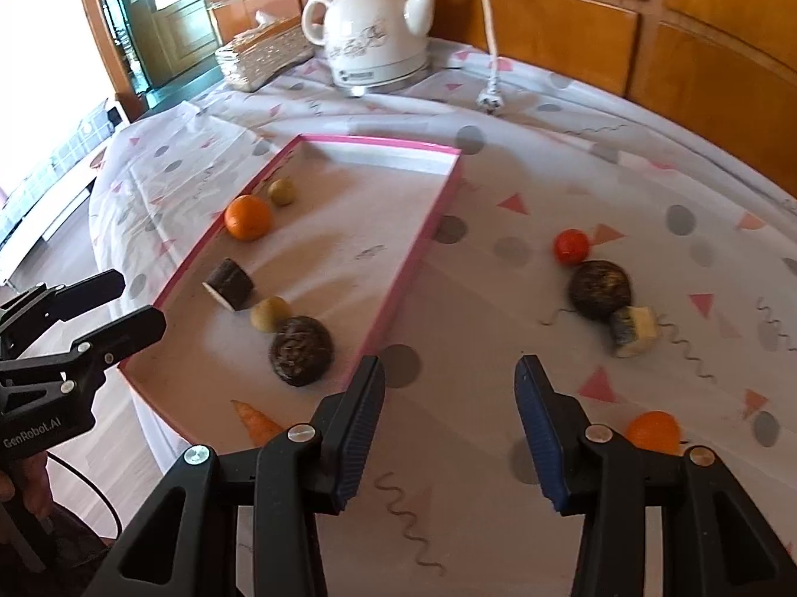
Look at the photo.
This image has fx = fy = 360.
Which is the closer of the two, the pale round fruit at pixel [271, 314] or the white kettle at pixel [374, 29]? the pale round fruit
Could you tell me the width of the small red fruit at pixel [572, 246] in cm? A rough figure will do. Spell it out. three centimetres
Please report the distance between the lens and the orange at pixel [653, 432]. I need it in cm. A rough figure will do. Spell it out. sixteen centimetres
